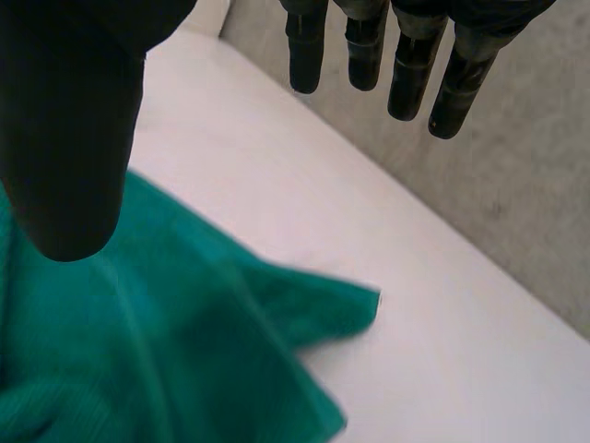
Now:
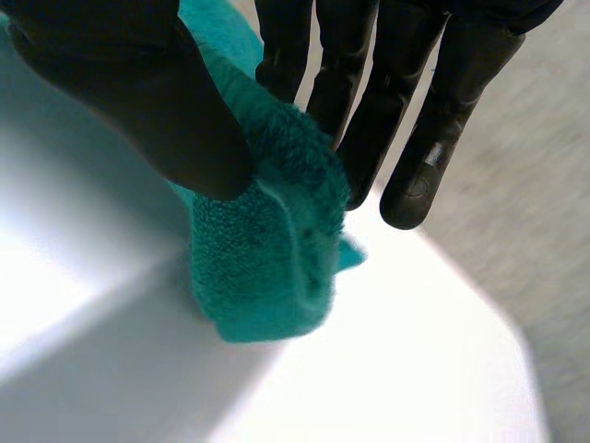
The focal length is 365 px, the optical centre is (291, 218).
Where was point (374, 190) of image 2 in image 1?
[514, 282]
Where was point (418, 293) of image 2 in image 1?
out of view
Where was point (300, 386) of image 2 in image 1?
out of view
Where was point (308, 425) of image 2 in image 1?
out of view
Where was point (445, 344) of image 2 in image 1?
out of view
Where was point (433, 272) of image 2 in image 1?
out of view
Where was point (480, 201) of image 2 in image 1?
out of view
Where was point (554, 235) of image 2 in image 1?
out of view
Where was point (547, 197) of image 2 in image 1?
out of view
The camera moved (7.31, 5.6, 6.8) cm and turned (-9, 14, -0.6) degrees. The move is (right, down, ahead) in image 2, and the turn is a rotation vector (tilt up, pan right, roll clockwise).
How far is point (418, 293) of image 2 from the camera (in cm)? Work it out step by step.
Match in image 1: out of view, so can't triangulate
Depth by eye ≈ 45.5 cm
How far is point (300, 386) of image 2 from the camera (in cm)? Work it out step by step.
Match in image 1: out of view, so can't triangulate
Depth by eye ≈ 24.9 cm
